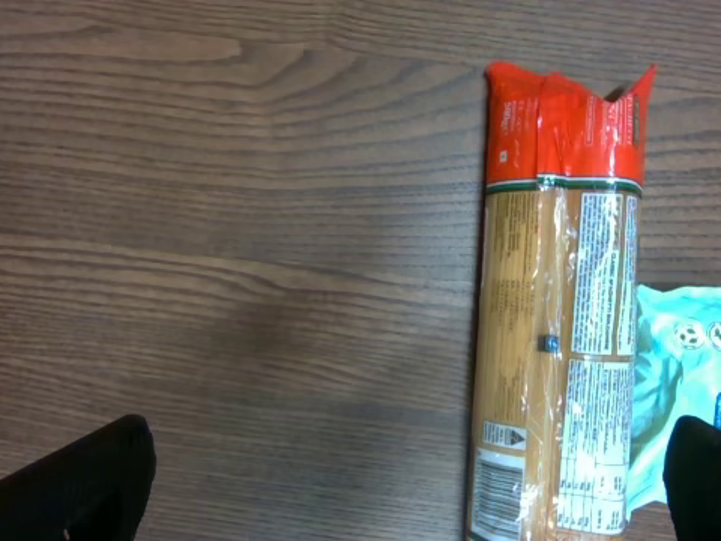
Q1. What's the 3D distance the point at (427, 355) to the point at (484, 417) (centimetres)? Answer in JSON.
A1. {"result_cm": 5}

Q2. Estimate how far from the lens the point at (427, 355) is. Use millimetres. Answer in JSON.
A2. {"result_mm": 271}

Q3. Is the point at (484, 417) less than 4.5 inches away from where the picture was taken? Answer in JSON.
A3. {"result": false}

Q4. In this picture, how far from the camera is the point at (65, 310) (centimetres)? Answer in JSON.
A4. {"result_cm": 29}

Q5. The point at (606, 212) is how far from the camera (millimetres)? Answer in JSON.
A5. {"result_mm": 218}

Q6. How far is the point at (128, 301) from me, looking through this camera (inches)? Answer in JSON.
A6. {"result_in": 11}

